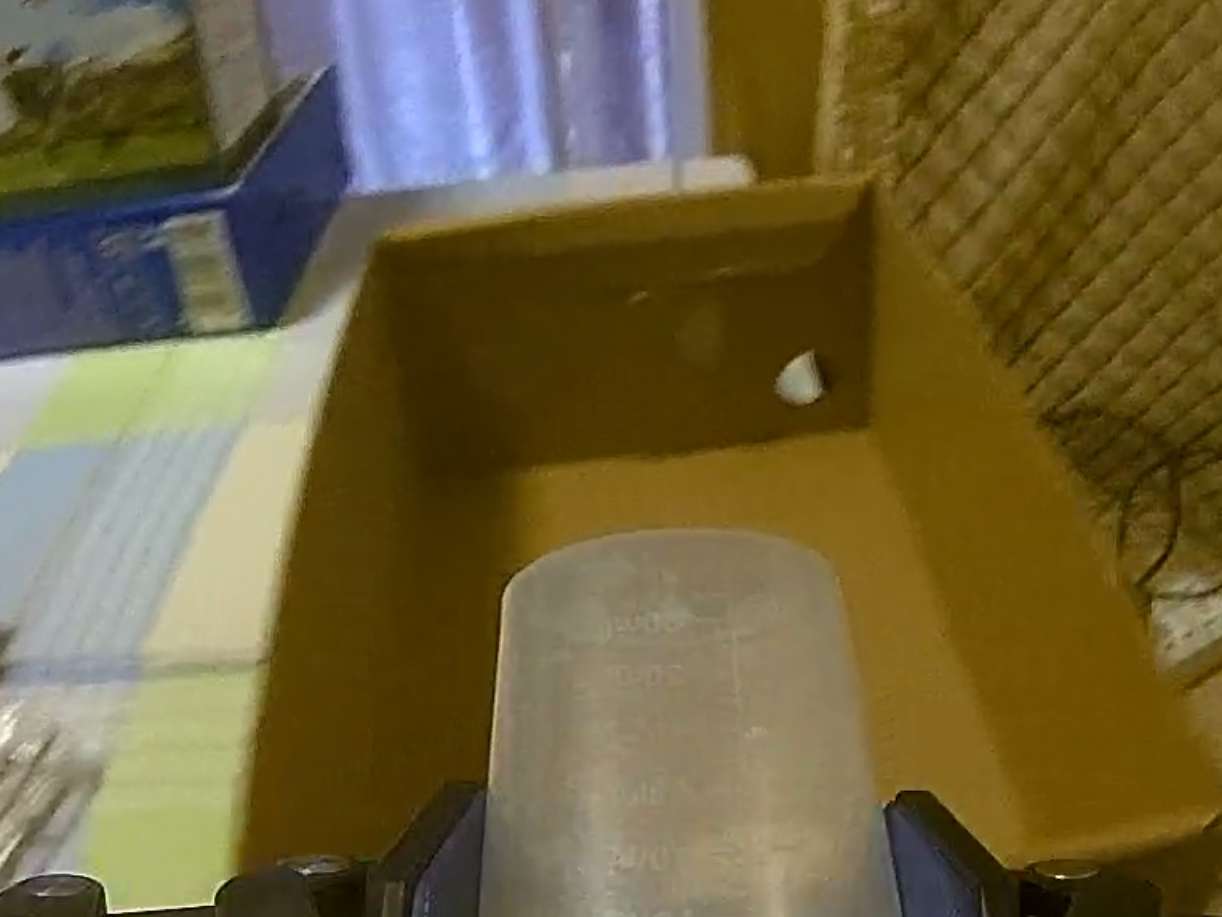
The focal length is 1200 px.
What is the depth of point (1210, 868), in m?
0.238
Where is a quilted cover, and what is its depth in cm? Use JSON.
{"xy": [1122, 111], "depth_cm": 75.0}
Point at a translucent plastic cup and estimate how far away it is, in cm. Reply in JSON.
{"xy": [686, 898], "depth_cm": 11.9}
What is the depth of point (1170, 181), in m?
0.777
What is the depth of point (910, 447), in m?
0.489
